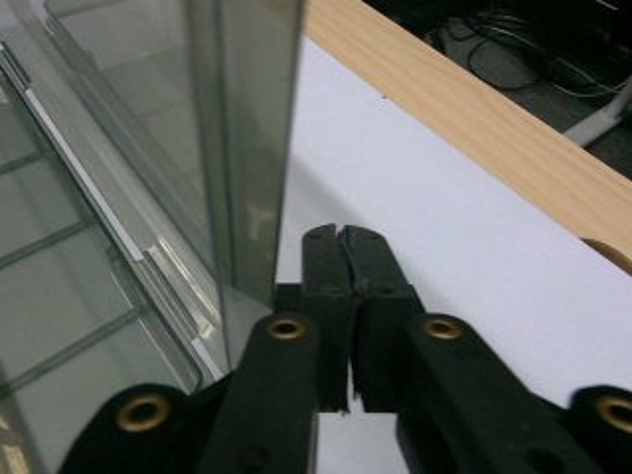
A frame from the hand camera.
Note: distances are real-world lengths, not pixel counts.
How far is the point at (382, 273) away from the point at (14, 395)? Answer: They're about 5.0 in apart.
Nearer to camera: the point at (427, 230), or the point at (14, 395)? Answer: The point at (14, 395), by the look of it.
depth from camera for the point at (473, 247) Answer: 7.6 in or so.
